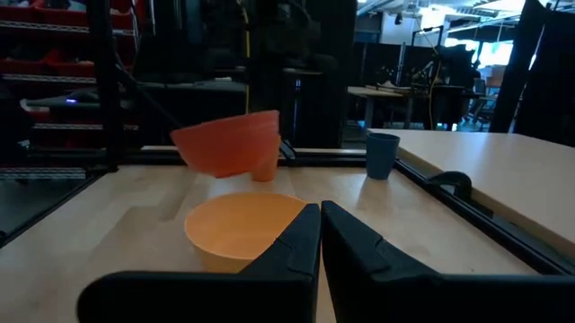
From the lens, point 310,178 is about 69.9 centimeters away.
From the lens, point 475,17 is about 438.5 centimeters away.
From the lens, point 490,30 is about 420.0 centimeters away.
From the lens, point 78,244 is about 40.0 centimeters away.
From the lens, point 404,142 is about 109.2 centimeters away.
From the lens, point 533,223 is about 53.5 centimeters away.
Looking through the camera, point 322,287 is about 34.9 centimeters away.
